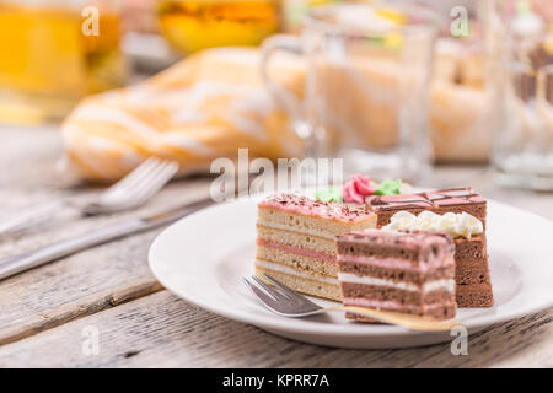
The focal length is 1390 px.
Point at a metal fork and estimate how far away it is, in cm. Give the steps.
Location: (305, 306)
Edge pixels: (246, 284), (455, 326)
Size in pixels = sqrt((455 - 246)^2 + (326 - 284)^2) = 213 px
Actual size: about 10.4 cm
Distance = focal length * actual size / size in pixels = 1390 * 10.4 / 213 = 67.9 cm
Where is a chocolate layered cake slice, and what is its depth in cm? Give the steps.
Location: (429, 203)
Edge pixels: (366, 205), (484, 202)
Size in pixels = sqrt((484 - 366)^2 + (205 - 202)^2) = 118 px
Actual size: about 6.1 cm
Distance = focal length * actual size / size in pixels = 1390 * 6.1 / 118 = 71.9 cm
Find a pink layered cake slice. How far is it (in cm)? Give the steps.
Location: (305, 241)
Edge pixels: (256, 259), (375, 215)
Size in pixels = sqrt((375 - 256)^2 + (259 - 215)^2) = 127 px
Actual size: about 6.6 cm
Distance = focal length * actual size / size in pixels = 1390 * 6.6 / 127 = 72.2 cm
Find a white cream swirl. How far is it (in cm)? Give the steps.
Location: (436, 224)
Edge pixels: (382, 227), (483, 226)
Size in pixels = sqrt((483 - 382)^2 + (227 - 226)^2) = 101 px
Actual size: about 5.0 cm
Distance = focal length * actual size / size in pixels = 1390 * 5.0 / 101 = 68.8 cm
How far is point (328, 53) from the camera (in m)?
0.910
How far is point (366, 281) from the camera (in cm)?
65.7
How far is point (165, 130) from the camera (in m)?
0.990
